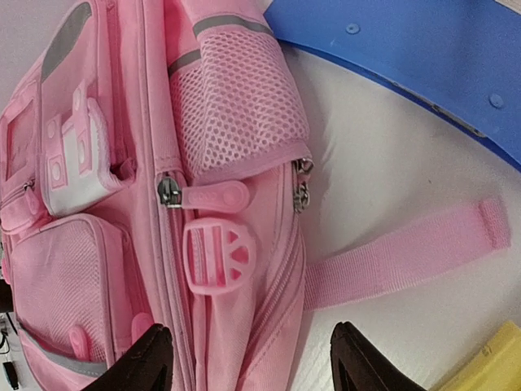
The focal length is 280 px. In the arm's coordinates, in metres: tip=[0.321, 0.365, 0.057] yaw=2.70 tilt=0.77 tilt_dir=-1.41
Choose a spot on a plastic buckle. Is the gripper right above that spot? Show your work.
Plastic buckle: pixel (218, 257)
Where the gripper would land: (291, 316)
Error right in the picture ≈ -0.023 m
Error up in the picture ≈ 0.029 m
Picture right, in the arm's axes = (cos(yaw), sin(yaw)) = (cos(2.70), sin(2.70)) = (-0.904, 0.427)
Picture up, in the arm's axes = (-sin(yaw), cos(yaw)) = (-0.427, -0.904)
Move = error right × picture right + error up × picture up = -0.023 × (-0.904, 0.427) + 0.029 × (-0.427, -0.904) = (0.008, -0.036) m
Goal = tip + move = (0.321, 0.365) + (0.008, -0.036) = (0.329, 0.329) m
Length of the move = √(0.008² + (-0.036)²) = 0.037 m
Lined up (within 0.02 m)? 0.037 ≥ 0.02, so no
